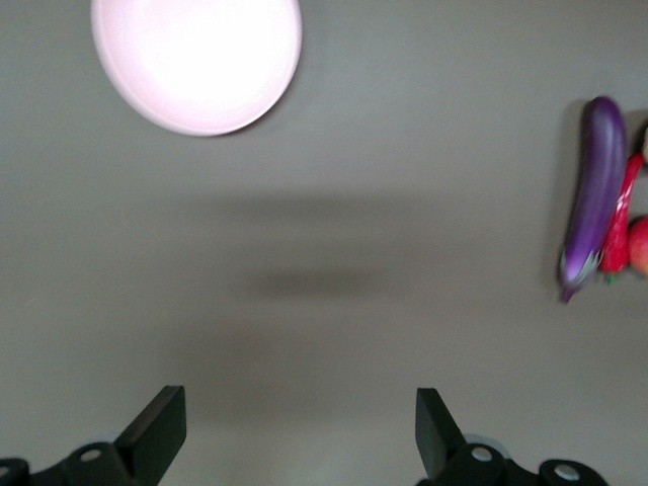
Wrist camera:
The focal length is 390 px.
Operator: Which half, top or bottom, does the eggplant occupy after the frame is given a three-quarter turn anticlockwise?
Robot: Bottom.
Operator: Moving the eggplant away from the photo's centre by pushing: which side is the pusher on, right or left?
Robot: Left.
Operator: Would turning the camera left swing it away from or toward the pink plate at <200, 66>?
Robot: Toward.
